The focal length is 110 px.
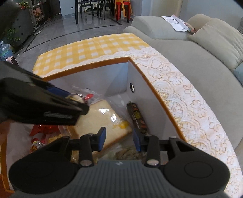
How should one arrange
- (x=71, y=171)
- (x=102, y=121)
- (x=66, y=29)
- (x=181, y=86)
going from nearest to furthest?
(x=71, y=171), (x=102, y=121), (x=181, y=86), (x=66, y=29)

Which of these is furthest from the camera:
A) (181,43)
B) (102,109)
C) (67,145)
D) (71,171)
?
(181,43)

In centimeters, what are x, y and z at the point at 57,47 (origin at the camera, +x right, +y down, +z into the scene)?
(-92.7, -81.2, 134.1)

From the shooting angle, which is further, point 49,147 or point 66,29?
point 66,29

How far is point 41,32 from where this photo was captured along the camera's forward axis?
6.923ft

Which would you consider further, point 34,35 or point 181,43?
point 34,35

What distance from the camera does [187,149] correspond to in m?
0.069

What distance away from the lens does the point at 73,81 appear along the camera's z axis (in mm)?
224

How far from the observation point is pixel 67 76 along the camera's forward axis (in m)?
0.210

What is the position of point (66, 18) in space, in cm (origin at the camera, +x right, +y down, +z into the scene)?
(-177.0, -277.2, 268.3)

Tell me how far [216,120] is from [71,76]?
1.400 ft

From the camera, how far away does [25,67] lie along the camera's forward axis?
1.088m

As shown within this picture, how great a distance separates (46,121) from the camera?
0.261 ft

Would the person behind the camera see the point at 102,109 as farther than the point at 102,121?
Yes

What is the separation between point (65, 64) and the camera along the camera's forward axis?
39.8cm

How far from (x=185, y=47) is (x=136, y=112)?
562 mm

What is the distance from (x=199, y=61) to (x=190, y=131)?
0.413 m

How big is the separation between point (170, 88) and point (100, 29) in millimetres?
1941

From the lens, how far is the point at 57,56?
0.445 metres

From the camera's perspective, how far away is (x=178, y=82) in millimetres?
351

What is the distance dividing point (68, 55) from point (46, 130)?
0.368 metres

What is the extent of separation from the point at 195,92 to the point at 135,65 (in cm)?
25.7

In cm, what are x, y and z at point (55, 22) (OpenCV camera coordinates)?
(-209.6, -260.1, 255.7)
